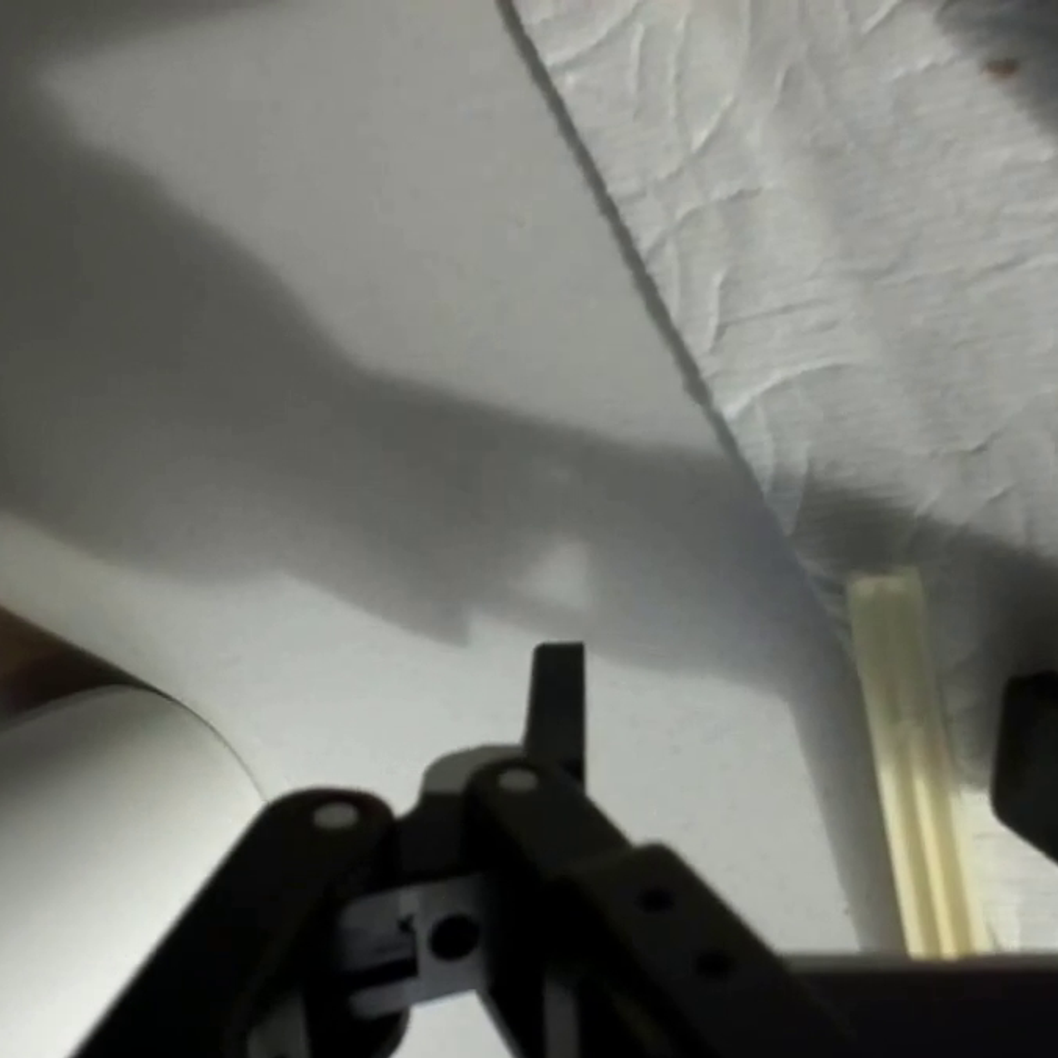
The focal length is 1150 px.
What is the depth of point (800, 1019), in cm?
7.9
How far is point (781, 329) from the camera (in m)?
0.162
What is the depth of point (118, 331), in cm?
22.1
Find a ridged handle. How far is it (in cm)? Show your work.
Position in the image: (919, 767)
Edges: (876, 773), (952, 759)
Size in the image = √((952 - 876)² + (773 - 759)²) = 77 px
Physical size ≈ 1.1 cm
Distance = focal length · physical size / size in the image = 1150 · 1.1 / 77 = 16.4 cm
